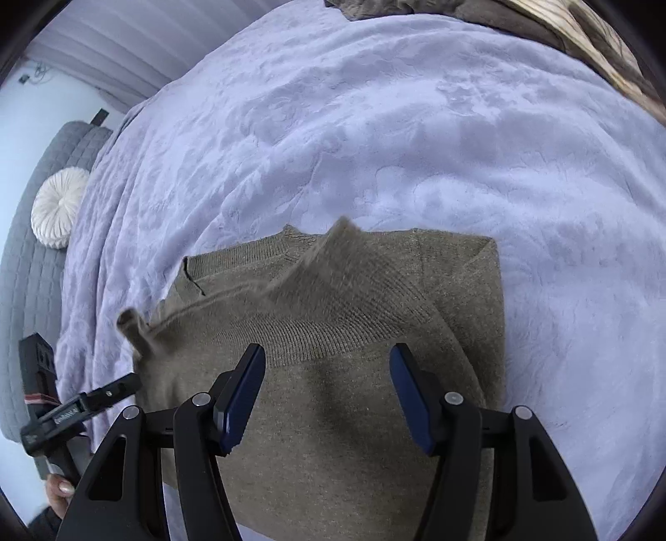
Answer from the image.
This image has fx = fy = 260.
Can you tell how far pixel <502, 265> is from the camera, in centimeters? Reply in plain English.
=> Roughly 13 centimetres.
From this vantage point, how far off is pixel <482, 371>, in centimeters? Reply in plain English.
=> It's roughly 11 centimetres from the lens.
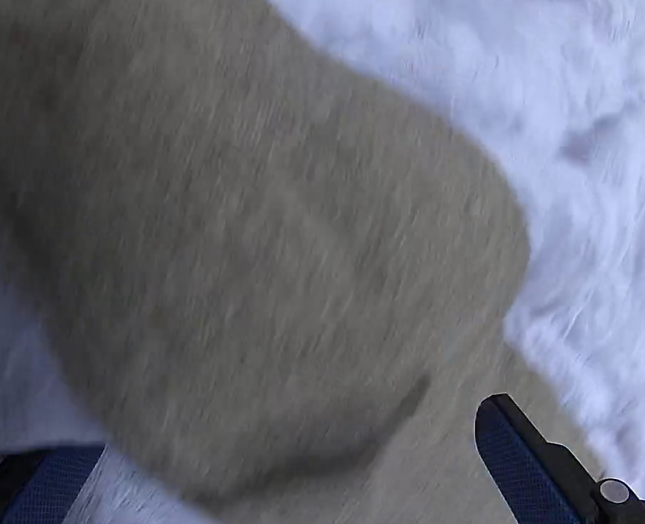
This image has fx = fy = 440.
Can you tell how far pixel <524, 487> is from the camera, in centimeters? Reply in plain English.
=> Roughly 8 centimetres.
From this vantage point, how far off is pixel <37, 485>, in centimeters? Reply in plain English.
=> It's roughly 6 centimetres from the lens.
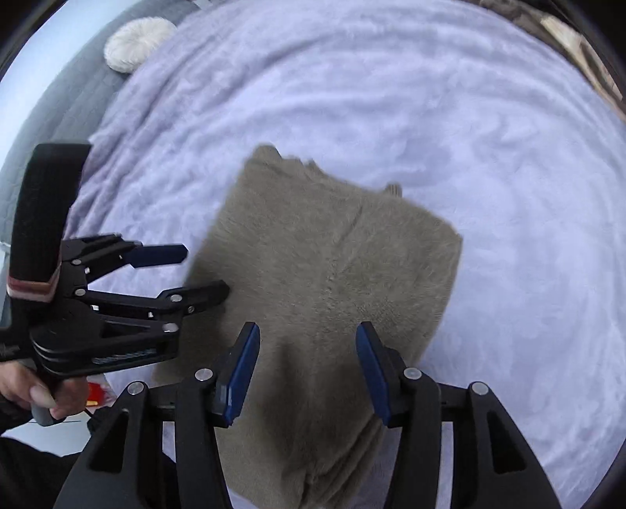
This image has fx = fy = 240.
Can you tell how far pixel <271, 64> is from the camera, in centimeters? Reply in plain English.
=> Roughly 30 centimetres.
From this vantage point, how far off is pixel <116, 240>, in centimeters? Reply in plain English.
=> It's roughly 17 centimetres from the lens.
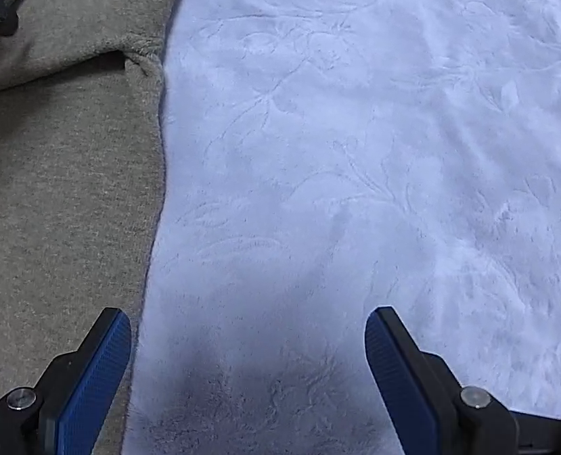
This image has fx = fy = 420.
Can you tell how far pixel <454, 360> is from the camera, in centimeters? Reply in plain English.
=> Roughly 21 centimetres.
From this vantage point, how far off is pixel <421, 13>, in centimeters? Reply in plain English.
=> It's roughly 24 centimetres from the lens.
